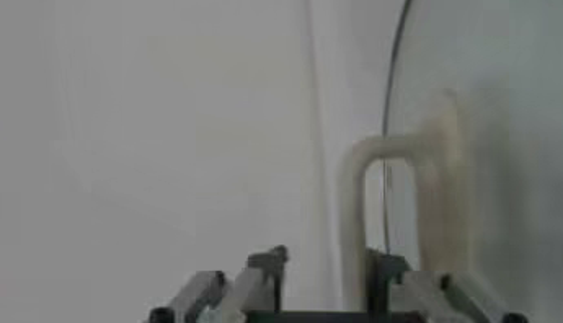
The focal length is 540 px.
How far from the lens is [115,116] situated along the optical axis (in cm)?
54.6

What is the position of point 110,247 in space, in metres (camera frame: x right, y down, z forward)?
(-0.169, 0.084, 0.544)

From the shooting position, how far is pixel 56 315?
53.8 centimetres

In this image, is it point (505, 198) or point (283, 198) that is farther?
point (283, 198)

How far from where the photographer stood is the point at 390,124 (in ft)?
1.176

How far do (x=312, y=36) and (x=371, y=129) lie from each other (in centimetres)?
18.7

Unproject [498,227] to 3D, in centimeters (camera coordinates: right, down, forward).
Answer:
(10.1, 3.1, 24.7)

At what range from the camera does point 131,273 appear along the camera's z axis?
21.47 inches

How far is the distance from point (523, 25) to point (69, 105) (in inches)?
17.88

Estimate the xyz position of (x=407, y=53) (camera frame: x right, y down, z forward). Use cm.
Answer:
(7.6, -6.6, 31.9)

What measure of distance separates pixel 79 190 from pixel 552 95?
462mm

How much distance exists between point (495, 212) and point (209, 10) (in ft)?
1.316

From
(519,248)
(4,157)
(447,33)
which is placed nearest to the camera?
(519,248)

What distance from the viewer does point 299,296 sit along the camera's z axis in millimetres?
563

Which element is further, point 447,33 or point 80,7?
point 80,7

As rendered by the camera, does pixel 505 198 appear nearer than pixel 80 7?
Yes

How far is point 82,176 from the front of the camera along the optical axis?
0.542 meters

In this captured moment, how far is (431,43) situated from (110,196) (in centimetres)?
37.4

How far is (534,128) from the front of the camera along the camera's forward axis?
0.682 feet

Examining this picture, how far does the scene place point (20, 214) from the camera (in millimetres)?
535

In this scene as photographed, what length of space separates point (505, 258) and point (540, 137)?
0.068 m

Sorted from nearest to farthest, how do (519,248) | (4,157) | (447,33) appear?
(519,248), (447,33), (4,157)

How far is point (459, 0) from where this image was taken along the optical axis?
0.252 meters
